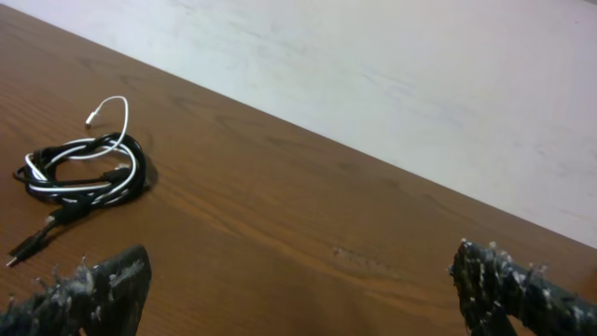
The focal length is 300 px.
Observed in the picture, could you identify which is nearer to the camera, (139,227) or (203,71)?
(139,227)

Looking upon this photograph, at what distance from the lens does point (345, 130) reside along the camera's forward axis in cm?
59.8

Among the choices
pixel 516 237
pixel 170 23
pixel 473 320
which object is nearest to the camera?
pixel 473 320

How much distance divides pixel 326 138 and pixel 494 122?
299 millimetres

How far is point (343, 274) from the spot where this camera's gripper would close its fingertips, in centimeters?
25.0

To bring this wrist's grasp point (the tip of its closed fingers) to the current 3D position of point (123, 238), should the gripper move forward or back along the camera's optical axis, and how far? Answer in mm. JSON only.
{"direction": "forward", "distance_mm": 184}

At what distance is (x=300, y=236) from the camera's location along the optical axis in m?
0.35

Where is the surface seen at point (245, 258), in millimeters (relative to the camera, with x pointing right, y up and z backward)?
(-50, -92, -303)

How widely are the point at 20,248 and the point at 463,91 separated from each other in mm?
610

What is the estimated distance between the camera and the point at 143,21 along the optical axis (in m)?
0.60

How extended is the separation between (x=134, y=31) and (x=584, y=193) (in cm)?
92.0

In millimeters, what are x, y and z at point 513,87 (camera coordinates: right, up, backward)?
(361, 132, -497)

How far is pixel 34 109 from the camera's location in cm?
39.5

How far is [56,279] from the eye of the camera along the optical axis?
0.754ft

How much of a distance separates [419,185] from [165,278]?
0.47 metres

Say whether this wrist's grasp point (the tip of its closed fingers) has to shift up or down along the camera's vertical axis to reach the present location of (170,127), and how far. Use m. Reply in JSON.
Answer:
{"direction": "up", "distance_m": 0.095}

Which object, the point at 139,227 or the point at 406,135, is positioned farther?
the point at 406,135

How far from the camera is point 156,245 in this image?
283 mm

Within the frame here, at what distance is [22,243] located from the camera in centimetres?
24.1

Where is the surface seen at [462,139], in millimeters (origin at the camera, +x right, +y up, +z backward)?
(305, 50, -552)

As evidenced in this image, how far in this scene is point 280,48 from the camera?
1.837 ft

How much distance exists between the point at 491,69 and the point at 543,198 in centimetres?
27.4

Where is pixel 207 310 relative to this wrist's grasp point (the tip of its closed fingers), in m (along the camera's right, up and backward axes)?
(-0.072, -0.083, -0.153)

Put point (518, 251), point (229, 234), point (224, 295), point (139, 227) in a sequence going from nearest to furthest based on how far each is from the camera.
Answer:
point (224, 295)
point (139, 227)
point (229, 234)
point (518, 251)

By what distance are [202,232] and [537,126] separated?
0.57 metres

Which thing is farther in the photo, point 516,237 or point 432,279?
point 516,237

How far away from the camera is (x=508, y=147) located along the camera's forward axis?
539 millimetres
